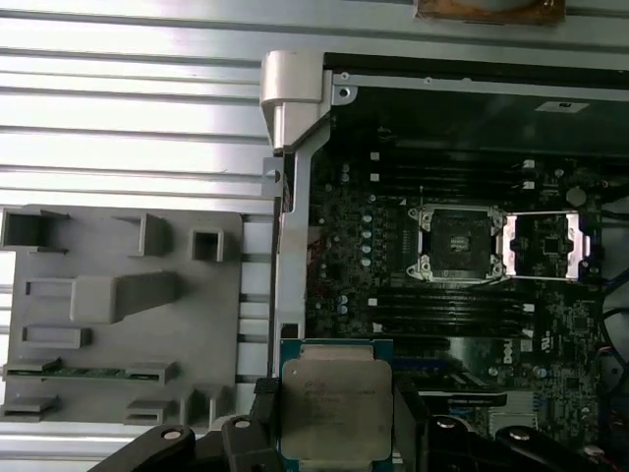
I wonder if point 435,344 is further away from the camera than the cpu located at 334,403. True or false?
True.
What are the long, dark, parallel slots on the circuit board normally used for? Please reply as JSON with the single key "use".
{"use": "holding computer memory modules"}
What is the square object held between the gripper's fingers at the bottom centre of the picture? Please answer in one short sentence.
It is a computer processor.
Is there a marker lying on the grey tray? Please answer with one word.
No
